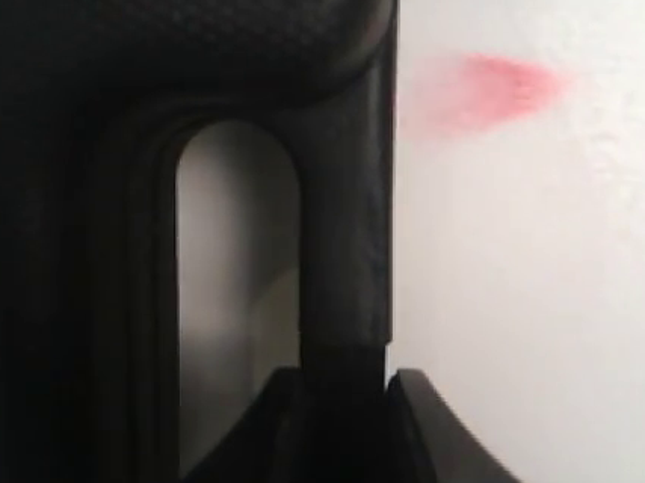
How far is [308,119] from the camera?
108mm

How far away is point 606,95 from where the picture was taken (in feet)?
0.467

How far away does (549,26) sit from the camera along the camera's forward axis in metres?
0.141

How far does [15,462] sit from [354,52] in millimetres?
76

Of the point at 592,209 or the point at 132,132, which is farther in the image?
the point at 592,209

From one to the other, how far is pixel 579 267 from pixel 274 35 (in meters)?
0.082

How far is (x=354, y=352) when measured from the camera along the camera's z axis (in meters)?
0.112

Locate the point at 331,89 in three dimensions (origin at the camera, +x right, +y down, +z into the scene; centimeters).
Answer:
(0.1, -2.1, 10.5)

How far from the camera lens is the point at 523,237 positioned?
0.147m

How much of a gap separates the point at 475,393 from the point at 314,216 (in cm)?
6.3

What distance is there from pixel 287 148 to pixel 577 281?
7.1 centimetres

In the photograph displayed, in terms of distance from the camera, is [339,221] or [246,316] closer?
[339,221]

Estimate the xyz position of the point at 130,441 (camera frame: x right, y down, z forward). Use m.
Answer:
(-0.032, 0.033, 0.124)

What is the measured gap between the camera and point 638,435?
0.500ft

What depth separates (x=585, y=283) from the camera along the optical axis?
14.8 cm

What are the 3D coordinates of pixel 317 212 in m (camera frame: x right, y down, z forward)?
(-0.001, -0.004, 0.110)

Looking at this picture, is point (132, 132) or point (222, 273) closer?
point (132, 132)

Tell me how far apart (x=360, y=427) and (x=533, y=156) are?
0.073 meters

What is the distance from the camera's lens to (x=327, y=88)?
10.4 centimetres

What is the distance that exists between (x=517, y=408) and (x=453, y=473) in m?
0.073

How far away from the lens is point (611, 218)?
0.479 feet
